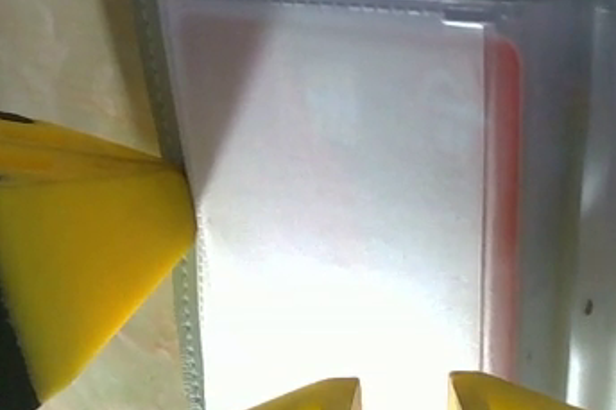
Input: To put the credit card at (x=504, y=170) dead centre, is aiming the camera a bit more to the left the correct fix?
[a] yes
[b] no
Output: b
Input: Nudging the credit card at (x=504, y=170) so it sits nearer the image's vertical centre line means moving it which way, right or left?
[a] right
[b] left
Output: b
